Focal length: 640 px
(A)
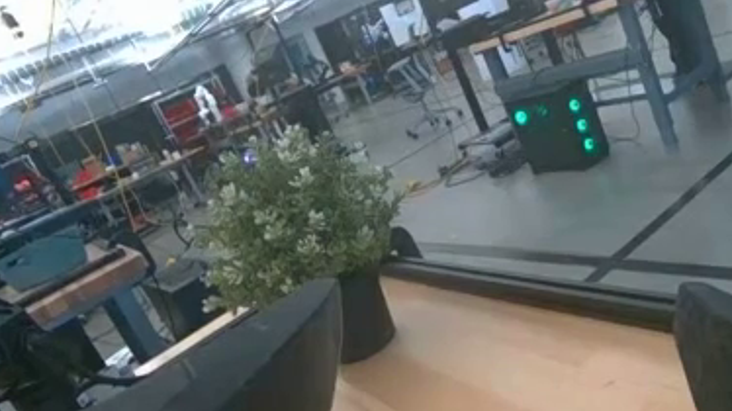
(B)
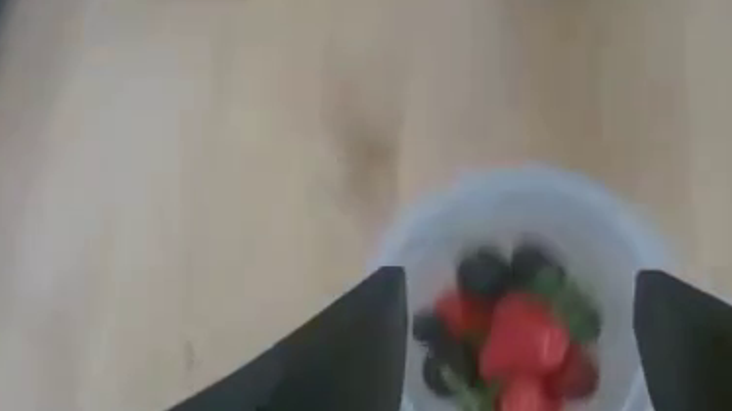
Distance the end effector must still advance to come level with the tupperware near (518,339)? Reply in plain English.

About 4.6 inches.

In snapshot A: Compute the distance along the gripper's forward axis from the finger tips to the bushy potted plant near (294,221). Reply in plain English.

It's 15.1 inches.

